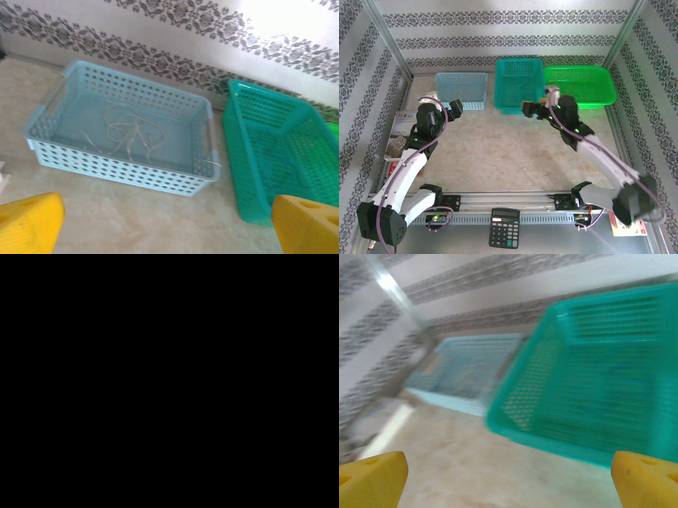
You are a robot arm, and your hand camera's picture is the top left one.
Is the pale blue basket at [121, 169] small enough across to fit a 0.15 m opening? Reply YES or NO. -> NO
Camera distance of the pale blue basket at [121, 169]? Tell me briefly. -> 0.318 m or so.
